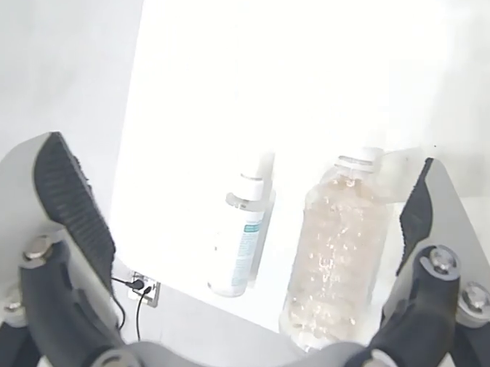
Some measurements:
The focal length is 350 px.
1. Let me know whether the smaller bottle near x=243, y=214 exceeds 7 cm in width. Answer yes or no.
no
2. How long is it, the smaller bottle near x=243, y=214?
12 cm
3. please estimate depth for the smaller bottle near x=243, y=214
32 cm
